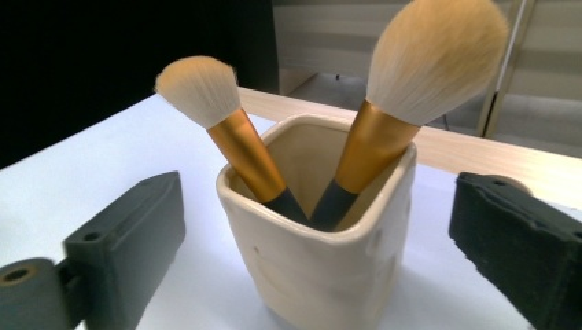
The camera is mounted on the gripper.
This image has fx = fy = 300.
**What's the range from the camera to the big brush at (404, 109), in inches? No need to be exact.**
5 inches

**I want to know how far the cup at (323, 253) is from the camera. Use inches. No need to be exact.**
4 inches

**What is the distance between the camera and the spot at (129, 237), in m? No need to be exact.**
0.06 meters

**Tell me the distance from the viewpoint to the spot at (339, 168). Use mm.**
151 millimeters

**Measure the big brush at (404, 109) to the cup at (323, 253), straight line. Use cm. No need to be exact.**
7 centimeters

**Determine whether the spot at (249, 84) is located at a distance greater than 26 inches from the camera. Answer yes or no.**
Yes

